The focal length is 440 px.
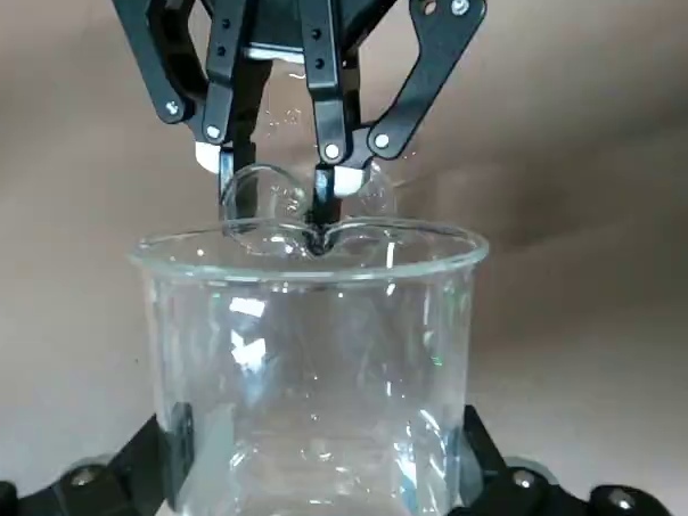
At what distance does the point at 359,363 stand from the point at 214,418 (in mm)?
74

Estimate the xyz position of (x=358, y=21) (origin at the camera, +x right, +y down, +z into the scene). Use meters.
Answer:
(0.005, -0.077, 0.144)

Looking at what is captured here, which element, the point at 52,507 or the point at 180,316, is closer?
the point at 52,507

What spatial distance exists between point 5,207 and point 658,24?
50.4 cm

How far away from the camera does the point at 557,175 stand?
325 millimetres

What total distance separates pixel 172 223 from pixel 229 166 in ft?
0.576

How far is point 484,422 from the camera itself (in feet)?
1.085

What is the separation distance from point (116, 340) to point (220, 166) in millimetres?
224

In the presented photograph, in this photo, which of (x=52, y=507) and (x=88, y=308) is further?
(x=88, y=308)

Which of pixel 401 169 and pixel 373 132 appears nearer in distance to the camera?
pixel 373 132

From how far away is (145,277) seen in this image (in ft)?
1.044

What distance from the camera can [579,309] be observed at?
0.327 meters

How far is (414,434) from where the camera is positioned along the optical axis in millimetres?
219

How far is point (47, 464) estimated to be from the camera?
34.0 centimetres

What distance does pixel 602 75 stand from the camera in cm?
32.2

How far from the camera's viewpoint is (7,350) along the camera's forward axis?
1.112ft

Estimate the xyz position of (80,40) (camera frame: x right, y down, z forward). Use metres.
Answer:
(-0.198, -0.163, 0.332)
